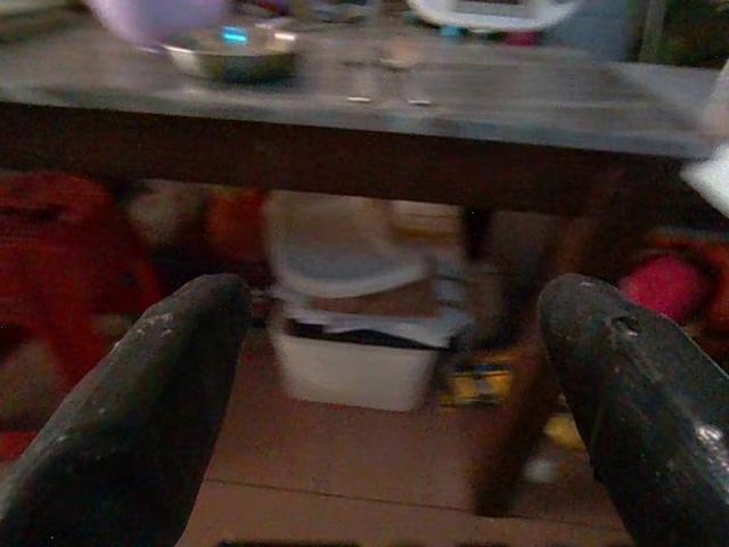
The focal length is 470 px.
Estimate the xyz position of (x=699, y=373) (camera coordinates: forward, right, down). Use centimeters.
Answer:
(6.4, 4.6, 1.3)

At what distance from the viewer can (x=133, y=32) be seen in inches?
19.45

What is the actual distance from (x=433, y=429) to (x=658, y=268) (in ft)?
1.753

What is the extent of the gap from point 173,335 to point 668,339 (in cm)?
7.5

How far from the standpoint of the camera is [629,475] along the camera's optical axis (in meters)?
0.069

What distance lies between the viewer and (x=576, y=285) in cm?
9.5

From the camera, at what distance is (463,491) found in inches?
33.86

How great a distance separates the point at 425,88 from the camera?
444 millimetres

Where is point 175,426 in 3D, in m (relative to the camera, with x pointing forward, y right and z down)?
(0.067, -0.028, 0.022)

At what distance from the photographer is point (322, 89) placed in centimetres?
42.7

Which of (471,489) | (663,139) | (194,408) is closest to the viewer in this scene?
(194,408)

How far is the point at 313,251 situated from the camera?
883mm

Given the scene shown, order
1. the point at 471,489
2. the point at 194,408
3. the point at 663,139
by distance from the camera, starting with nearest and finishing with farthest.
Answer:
the point at 194,408
the point at 663,139
the point at 471,489

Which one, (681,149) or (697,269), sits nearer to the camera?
(681,149)

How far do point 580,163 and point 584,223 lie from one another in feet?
0.223

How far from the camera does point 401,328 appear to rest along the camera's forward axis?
2.768 ft

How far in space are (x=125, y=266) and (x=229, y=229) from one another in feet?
0.712

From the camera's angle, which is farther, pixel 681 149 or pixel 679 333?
pixel 681 149

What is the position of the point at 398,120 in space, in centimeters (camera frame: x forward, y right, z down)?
(39.7, 2.4, -13.3)

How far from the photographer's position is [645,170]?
0.405 m

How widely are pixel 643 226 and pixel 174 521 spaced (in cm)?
47.6

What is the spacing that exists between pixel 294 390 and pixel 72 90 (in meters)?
0.700

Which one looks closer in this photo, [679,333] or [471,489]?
[679,333]
